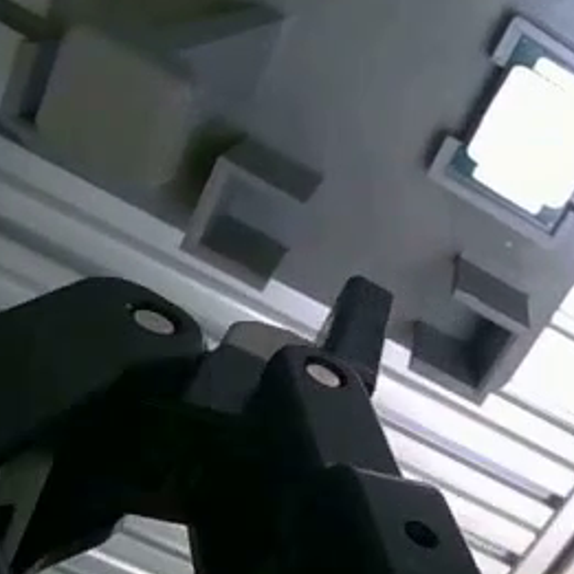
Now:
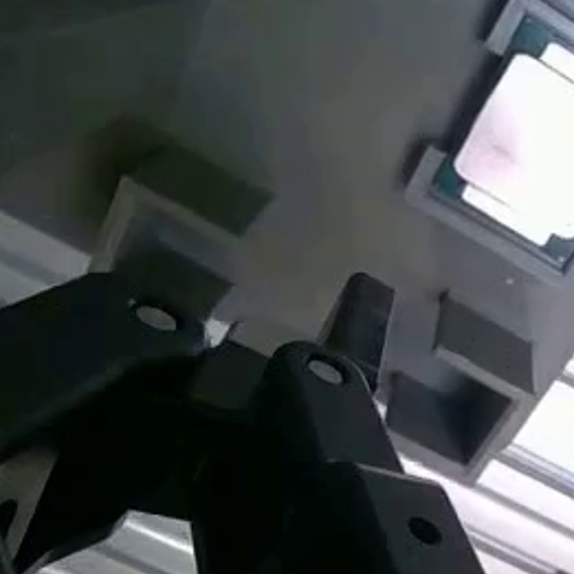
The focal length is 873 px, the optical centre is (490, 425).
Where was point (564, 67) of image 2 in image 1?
[551, 75]
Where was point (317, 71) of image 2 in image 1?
[361, 79]
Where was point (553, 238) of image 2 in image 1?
[544, 208]
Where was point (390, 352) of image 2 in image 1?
[413, 304]
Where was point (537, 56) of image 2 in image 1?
[531, 67]
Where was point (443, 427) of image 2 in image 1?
[455, 359]
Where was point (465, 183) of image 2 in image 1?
[475, 165]
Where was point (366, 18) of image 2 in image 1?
[399, 39]
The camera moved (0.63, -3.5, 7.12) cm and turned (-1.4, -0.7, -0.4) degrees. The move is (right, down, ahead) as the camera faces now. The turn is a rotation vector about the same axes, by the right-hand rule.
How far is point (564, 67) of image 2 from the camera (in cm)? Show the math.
Same point in image 1: (551, 75)
Lens distortion: small
Without the rotation = (551, 75) rotated by (1.4, 0.7, 0.4) degrees = (565, 50)
Shift in y = 50 - 67 = -17 px
Pixels from centre = 50 - 425 = -375 px
Depth = (focal length * move down - pixels from centre * move ahead) / shift = (873 * (-3.5) - (-375) * 7.12) / (-17) = (-3055.5 - (-2670)) / (-17) = -385.5 / (-17) = 22.7 cm
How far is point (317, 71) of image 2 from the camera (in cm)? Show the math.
Same point in image 1: (361, 79)
Lens distortion: small
Without the rotation = (361, 79) rotated by (1.4, 0.7, 0.4) degrees = (373, 54)
Shift in x = 373 - 317 = 56 px
Pixels from centre = 373 - 490 = -117 px
Depth = (focal length * move right - pixels from centre * move ahead) / shift = (873 * 0.63 - (-117) * 7.12) / 56 = (549.99 - (-833.04)) / 56 = 1383.03 / 56 = 24.7 cm
